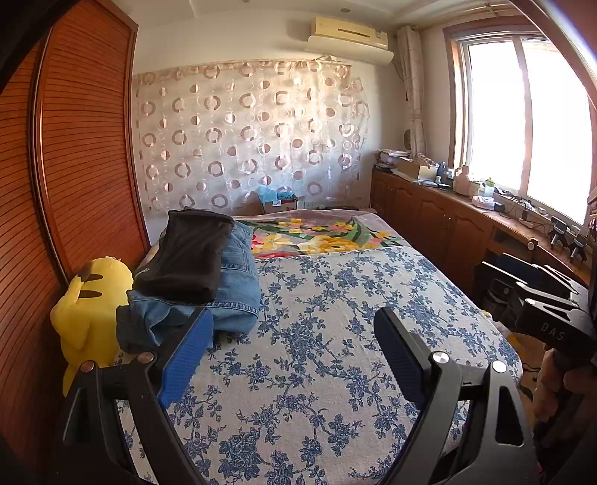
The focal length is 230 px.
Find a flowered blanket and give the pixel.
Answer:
(317, 235)

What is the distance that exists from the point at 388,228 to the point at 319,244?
534mm

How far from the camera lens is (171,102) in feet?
5.109

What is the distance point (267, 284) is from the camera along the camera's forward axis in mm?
451

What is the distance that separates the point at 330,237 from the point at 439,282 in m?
0.852

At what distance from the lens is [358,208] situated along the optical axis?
2342mm

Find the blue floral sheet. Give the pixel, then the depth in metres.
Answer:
(317, 354), 0.303 metres

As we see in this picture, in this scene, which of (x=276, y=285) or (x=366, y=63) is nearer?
(x=276, y=285)

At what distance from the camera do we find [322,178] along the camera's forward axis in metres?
2.173

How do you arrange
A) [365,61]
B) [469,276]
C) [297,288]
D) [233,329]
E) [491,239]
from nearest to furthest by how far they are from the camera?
[233,329], [297,288], [491,239], [469,276], [365,61]

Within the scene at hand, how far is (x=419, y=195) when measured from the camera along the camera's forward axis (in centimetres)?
162.1

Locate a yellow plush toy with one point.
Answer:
(90, 302)

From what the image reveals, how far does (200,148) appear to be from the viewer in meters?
1.829

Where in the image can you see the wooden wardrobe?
[75, 168]

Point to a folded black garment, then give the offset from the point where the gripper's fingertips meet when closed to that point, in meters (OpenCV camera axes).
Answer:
[187,254], offset (-0.170, -0.029, 0.210)

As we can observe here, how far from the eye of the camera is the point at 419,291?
41.9 cm

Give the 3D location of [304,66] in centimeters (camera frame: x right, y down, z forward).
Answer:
(10.4, -171.8, 163.7)

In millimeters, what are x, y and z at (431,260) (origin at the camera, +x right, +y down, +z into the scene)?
(1064, 75, 1547)

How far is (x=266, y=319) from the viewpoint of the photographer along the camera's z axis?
0.367 metres

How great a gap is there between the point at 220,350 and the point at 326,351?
156 mm

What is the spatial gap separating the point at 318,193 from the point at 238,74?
4.659ft

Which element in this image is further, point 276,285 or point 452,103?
point 452,103
